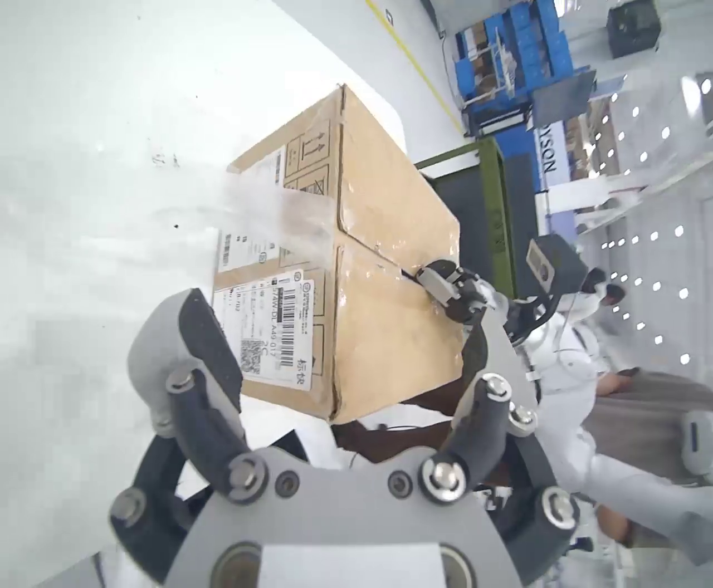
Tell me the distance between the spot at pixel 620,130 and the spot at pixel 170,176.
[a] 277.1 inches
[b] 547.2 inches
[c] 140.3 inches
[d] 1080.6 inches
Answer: a
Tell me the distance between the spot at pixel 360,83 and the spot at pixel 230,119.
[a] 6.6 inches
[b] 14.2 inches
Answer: b
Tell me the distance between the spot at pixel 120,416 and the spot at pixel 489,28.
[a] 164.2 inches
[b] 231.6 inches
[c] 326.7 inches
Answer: b
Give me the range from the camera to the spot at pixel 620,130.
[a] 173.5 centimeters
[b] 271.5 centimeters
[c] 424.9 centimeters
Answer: c
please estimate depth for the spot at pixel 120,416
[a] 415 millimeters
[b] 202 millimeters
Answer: b
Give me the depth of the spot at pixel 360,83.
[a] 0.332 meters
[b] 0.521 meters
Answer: b
